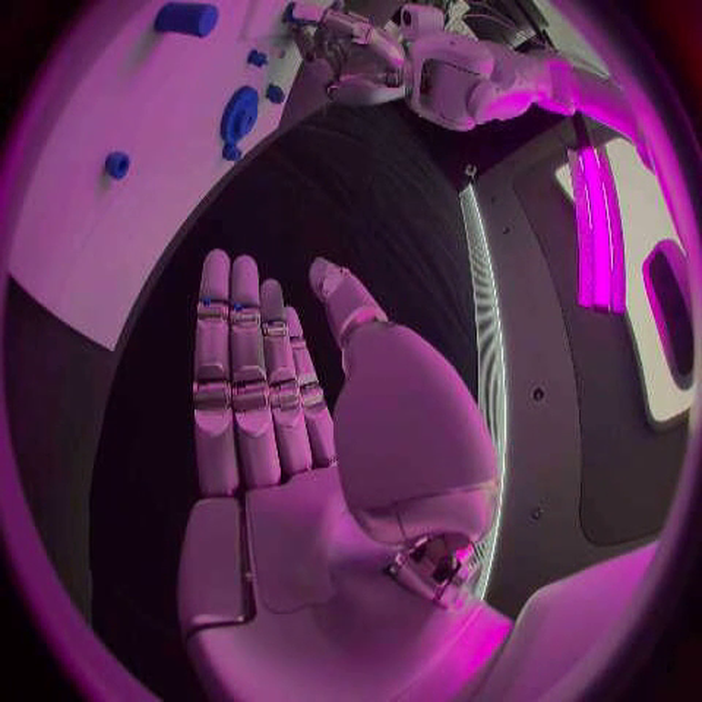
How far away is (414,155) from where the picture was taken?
61.57 inches

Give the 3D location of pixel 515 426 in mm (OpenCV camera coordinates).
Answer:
(1227, 435, 1073)

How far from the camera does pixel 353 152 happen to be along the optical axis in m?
1.004

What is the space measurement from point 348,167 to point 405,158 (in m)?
0.904

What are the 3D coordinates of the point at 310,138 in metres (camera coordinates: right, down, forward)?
(-0.189, -0.928, 0.828)

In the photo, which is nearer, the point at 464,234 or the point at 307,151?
the point at 307,151

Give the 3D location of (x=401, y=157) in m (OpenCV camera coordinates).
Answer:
(0.489, -1.359, 1.374)

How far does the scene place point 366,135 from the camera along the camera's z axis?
1.152m

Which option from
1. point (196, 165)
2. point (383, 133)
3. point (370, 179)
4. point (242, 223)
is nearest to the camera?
point (196, 165)

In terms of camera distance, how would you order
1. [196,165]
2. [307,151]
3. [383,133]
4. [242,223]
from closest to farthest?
1. [196,165]
2. [242,223]
3. [307,151]
4. [383,133]

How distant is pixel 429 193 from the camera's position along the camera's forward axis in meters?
1.506

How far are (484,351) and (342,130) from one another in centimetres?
167.5

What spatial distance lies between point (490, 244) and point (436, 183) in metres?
0.774

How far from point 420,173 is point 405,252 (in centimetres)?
105.3

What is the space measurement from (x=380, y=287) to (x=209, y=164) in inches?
32.22

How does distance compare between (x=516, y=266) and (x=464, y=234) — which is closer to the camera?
(x=516, y=266)

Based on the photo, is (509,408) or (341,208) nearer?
(341,208)

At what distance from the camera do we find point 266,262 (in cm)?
61.6

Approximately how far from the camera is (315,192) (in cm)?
77.7

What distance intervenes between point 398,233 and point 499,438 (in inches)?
51.68

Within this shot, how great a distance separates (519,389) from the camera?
3.652 feet

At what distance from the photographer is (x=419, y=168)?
152.8 cm

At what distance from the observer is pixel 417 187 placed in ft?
4.543
